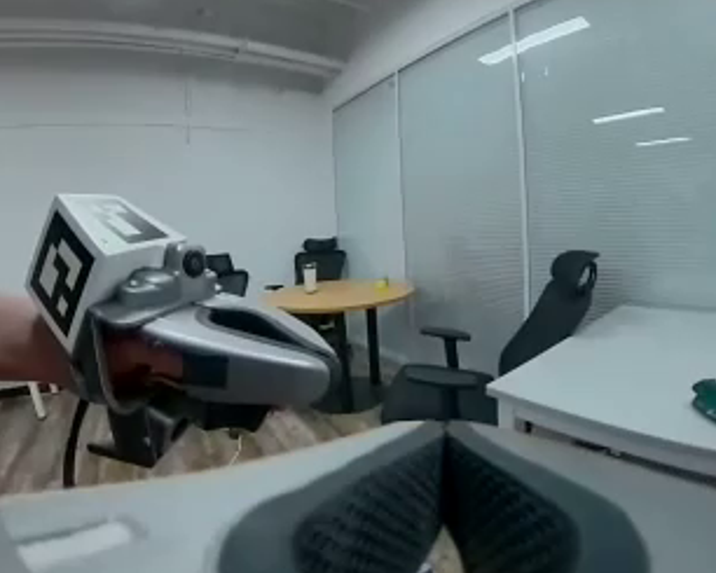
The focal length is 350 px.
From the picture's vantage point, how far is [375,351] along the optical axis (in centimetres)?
255.2

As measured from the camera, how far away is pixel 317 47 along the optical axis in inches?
126.80

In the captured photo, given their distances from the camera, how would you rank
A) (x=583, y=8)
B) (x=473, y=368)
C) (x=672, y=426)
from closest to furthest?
(x=672, y=426) → (x=583, y=8) → (x=473, y=368)

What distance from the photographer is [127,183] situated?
283.2 cm

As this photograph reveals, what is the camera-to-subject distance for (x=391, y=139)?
2632mm

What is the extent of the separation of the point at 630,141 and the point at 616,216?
0.354 meters

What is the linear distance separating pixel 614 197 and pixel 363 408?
76.18 inches

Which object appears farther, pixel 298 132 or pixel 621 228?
pixel 298 132

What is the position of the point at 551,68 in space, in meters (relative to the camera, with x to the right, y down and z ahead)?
(0.950, -1.131, 1.415)

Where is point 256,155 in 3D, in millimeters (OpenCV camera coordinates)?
(-1001, -1215, 3258)

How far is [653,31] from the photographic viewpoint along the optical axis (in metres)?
0.934

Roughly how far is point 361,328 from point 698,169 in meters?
2.894

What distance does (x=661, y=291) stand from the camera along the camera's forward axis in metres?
1.152

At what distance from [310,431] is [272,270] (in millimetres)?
1788

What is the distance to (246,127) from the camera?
10.453 ft

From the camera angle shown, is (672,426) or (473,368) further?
(473,368)

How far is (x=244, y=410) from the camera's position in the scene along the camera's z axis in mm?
249

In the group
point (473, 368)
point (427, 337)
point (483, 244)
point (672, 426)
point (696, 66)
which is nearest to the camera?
point (672, 426)

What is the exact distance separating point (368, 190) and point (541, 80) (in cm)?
176.1

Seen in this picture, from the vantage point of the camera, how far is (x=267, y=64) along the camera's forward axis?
9.103 feet

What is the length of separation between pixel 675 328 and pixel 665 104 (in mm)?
963

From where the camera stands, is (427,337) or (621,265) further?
(427,337)

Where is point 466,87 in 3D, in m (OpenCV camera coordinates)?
(0.637, -1.252, 1.914)
